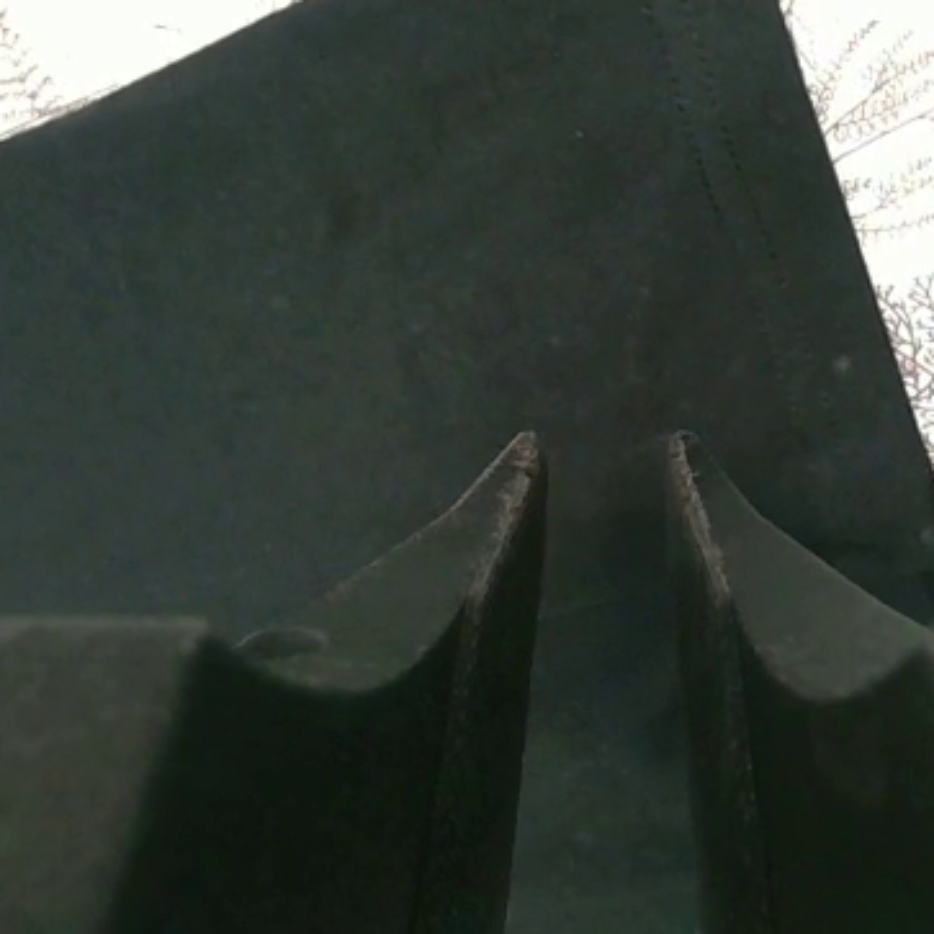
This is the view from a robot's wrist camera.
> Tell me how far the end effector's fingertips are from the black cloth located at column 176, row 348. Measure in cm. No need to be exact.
10 centimetres
